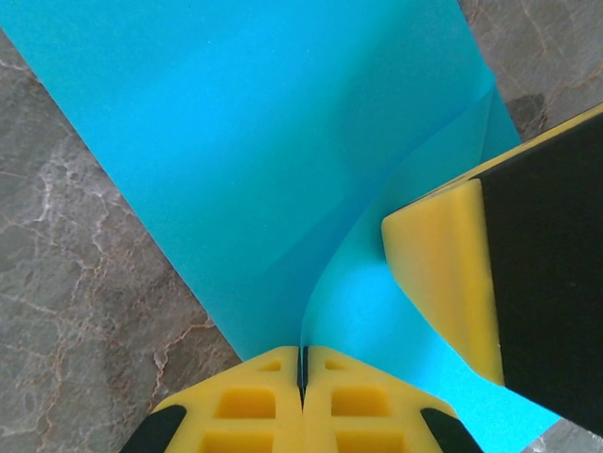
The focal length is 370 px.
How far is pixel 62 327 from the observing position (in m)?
0.082

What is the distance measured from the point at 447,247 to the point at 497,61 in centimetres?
6.5

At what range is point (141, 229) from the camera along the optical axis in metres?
0.084

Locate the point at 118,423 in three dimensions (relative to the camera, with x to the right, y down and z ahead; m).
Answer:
(-0.043, 0.047, 0.087)

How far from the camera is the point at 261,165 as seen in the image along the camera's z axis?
0.288ft

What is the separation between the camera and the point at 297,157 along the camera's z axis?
89 millimetres

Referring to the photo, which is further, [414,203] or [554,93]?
[554,93]

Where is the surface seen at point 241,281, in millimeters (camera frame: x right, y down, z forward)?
(-14, 13, 89)

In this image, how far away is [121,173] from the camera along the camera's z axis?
0.267ft

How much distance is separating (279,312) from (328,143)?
0.141 ft

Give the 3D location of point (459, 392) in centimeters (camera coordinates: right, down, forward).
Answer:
(4.5, 4.7, 10.5)

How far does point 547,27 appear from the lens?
0.333 ft

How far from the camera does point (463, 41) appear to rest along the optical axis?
0.096 metres

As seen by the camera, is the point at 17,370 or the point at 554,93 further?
the point at 554,93

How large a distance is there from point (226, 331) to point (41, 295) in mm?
42

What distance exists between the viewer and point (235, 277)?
89mm

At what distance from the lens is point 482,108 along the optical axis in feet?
0.324

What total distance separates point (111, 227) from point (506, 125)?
0.104 meters

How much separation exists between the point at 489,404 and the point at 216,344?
81mm

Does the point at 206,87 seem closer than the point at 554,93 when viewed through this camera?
Yes

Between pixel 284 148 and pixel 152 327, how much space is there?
5.2 centimetres
